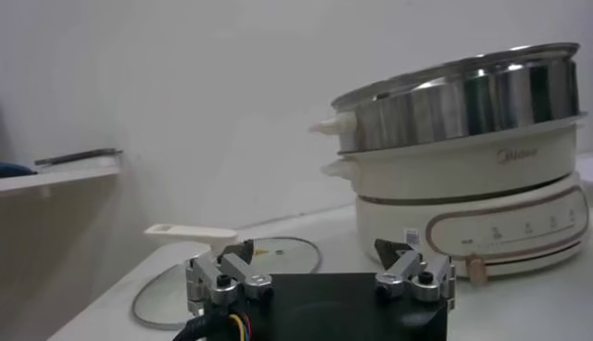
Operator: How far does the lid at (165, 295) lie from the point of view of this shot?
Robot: 455 millimeters
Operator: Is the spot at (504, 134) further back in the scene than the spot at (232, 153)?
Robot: No
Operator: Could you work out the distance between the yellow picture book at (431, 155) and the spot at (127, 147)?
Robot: I can't spot any yellow picture book.
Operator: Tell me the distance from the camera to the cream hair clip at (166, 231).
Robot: This image doesn't seem to have a cream hair clip in it.
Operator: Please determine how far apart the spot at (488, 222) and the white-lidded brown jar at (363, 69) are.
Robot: I don't see the white-lidded brown jar anywhere in the frame.
